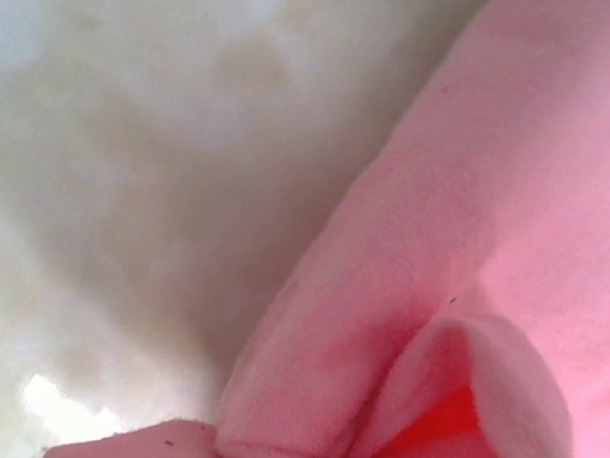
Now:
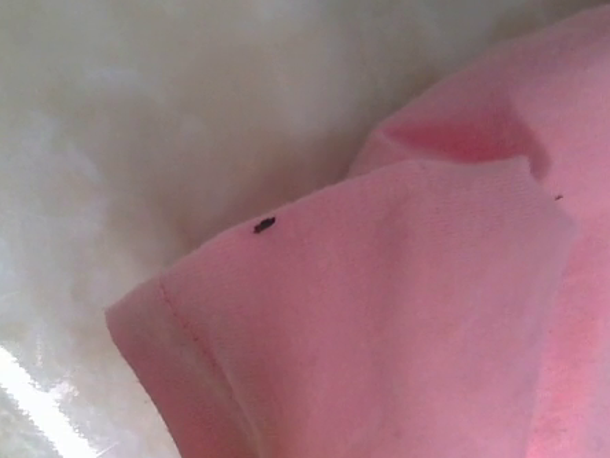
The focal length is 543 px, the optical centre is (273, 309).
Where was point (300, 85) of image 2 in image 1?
out of view
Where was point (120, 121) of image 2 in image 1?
out of view
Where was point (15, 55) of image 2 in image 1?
out of view
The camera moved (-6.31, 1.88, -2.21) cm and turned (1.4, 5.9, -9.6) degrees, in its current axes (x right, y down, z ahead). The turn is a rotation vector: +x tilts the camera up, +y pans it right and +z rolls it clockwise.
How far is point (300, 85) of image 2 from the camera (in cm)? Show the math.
Same point in image 1: out of view, so can't triangulate
Estimated depth ≈ 11.8 cm
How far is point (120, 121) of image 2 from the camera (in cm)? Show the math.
Same point in image 1: out of view, so can't triangulate
Estimated depth ≈ 11.1 cm
